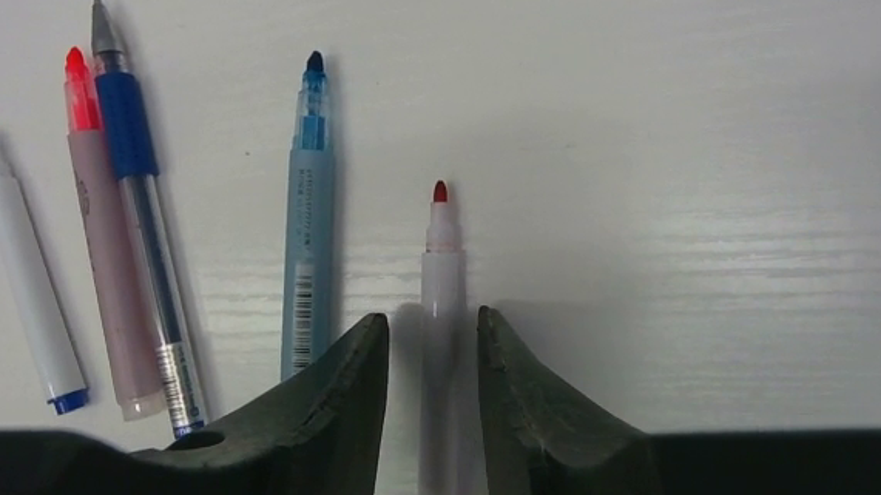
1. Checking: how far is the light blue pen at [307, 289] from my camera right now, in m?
~0.154 meters.
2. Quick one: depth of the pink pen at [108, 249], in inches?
~6.5 inches.
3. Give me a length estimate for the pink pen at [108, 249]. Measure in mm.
~104 millimeters.
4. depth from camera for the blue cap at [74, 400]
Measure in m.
~0.171 meters.
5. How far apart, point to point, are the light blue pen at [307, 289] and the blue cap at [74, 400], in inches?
~3.1 inches.
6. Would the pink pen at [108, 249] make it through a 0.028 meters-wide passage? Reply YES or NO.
YES.
